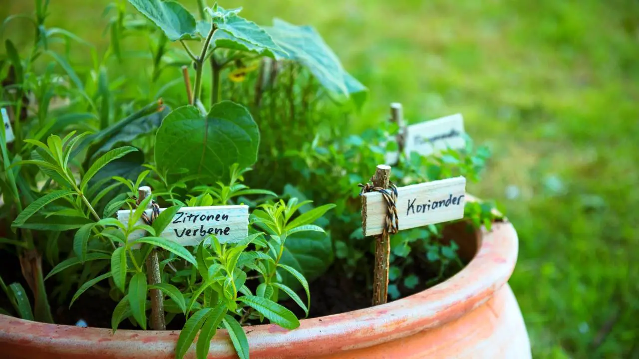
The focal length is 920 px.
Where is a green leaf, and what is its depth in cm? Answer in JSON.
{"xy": [317, 59], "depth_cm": 83.3}
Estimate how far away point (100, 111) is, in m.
0.837
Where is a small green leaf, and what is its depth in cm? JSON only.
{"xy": [75, 262], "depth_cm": 65.5}
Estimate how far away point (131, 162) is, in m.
0.783
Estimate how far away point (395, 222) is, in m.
0.706
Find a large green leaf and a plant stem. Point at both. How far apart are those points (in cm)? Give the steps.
Large green leaf: at (207, 139), depth ≈ 74.7 cm
Plant stem: at (200, 63), depth ≈ 72.3 cm
Offset in the image plane ≈ 5.9 cm
Depth offset = 74.7 − 72.3 = 2.4 cm
Total distance = √(offset in the image plane² + depth offset²) = √(5.9² + 2.4²) = 6.4 cm
